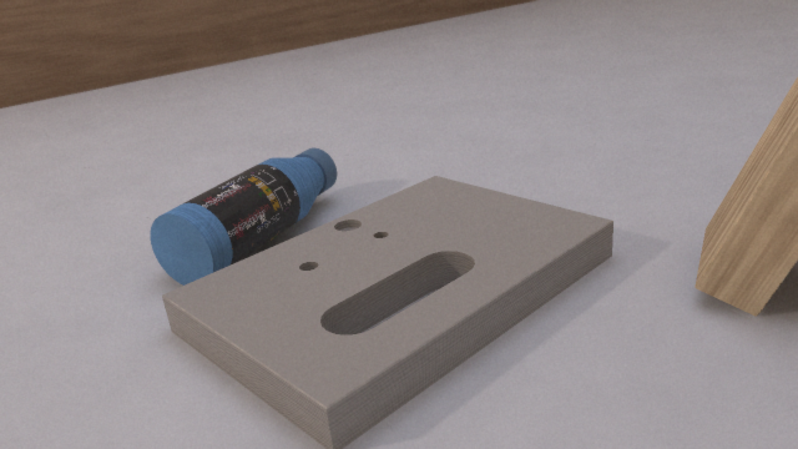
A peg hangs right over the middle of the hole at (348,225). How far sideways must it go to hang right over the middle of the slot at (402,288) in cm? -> 8
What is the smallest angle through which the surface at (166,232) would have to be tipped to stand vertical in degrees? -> 0
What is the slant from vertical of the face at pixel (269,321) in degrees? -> 90
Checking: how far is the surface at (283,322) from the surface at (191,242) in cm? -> 9
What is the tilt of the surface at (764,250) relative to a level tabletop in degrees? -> 90
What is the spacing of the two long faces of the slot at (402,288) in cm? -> 3
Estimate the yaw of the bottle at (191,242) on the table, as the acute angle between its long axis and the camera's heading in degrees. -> 30
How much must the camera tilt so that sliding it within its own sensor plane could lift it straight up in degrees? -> 24
